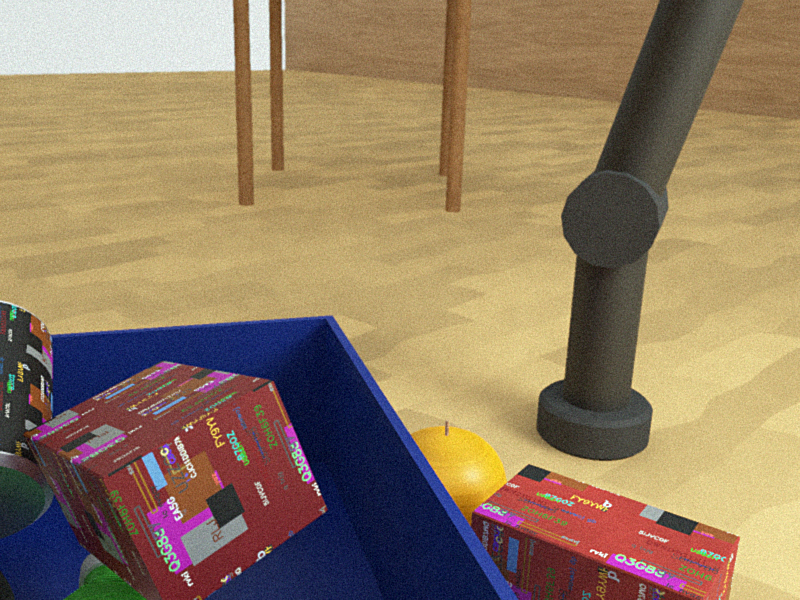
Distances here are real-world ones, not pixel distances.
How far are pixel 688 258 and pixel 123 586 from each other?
1060 millimetres

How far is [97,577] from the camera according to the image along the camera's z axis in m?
0.426

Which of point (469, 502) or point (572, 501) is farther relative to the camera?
point (469, 502)

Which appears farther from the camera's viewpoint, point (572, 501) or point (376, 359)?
point (376, 359)

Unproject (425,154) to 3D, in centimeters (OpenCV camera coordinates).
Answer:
(6.7, -38.1, 219.8)

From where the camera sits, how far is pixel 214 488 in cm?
32.8

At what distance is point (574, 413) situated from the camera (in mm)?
666

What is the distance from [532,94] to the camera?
4.260 metres

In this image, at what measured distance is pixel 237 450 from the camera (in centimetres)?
33.4

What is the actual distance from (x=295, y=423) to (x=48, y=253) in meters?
0.719

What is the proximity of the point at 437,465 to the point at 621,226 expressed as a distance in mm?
228

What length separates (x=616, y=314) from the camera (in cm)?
64.4

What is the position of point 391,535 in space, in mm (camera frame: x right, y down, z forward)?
(-5, 131, 467)

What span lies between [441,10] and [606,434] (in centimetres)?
433.9

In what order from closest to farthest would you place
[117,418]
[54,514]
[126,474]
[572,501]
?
[126,474] < [117,418] < [572,501] < [54,514]

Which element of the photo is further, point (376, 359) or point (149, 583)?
point (376, 359)

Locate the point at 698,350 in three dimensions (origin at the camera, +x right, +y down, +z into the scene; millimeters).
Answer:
(321, 54, 904)

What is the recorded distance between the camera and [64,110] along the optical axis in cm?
292.8

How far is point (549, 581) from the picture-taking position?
422 mm

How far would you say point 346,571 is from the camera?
0.518 meters

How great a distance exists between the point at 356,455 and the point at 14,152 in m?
1.800

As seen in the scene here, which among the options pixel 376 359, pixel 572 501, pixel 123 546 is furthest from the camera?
pixel 376 359

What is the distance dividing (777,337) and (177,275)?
74.2cm
